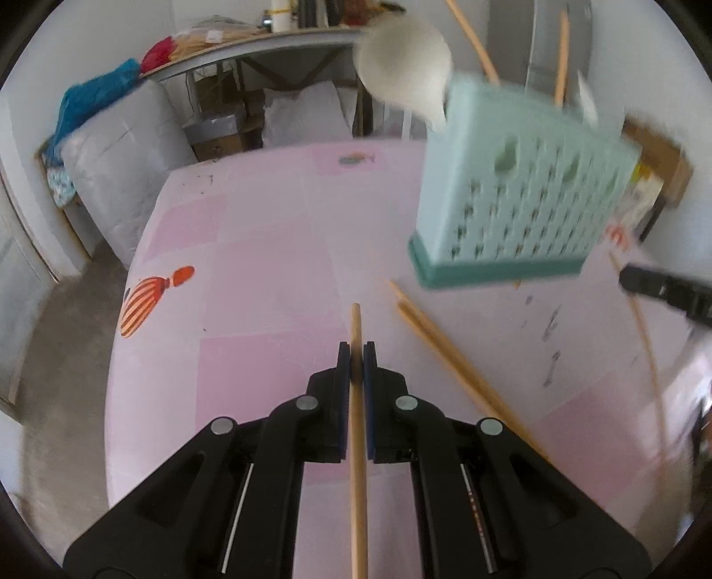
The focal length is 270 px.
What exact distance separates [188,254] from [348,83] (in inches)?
60.90

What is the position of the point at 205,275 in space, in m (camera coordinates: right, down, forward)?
(-0.123, -0.007, 0.197)

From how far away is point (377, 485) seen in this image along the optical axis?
0.11 metres

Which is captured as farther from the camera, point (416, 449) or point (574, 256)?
point (574, 256)

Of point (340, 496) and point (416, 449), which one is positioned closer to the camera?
point (416, 449)

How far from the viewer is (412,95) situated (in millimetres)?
133

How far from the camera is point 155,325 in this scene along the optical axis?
0.16 m

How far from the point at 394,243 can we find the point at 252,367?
0.484ft

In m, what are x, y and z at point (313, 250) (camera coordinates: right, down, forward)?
(-0.035, -0.026, 0.218)

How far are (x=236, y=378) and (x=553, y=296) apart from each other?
250mm

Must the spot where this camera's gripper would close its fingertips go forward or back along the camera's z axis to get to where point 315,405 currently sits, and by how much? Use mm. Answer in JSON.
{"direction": "back", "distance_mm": 55}

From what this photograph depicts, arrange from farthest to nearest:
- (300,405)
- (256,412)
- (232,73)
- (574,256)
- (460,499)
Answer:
(232,73), (574,256), (256,412), (300,405), (460,499)

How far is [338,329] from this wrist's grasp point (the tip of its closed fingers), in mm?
42

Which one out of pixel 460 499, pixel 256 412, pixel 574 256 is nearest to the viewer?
pixel 460 499

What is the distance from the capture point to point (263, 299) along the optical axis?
7.21 inches

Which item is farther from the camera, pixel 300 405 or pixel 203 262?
pixel 203 262

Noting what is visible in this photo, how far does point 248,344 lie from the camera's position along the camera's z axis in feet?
0.52

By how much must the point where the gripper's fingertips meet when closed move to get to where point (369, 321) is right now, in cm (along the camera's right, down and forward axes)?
(0.8, -1.0, 4.5)

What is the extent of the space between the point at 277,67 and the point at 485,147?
1.89 meters

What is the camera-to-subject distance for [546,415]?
5.02 inches

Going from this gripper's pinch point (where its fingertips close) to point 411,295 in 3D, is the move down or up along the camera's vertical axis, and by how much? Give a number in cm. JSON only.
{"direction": "up", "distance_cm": 2.6}

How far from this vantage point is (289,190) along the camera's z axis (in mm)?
280

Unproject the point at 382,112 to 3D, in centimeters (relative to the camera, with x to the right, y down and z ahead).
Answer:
(14.8, -100.4, 137.6)

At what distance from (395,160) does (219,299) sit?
285 millimetres

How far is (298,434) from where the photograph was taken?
0.07 meters

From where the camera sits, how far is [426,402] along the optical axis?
3.00 inches

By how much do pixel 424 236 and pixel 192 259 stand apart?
0.633 feet
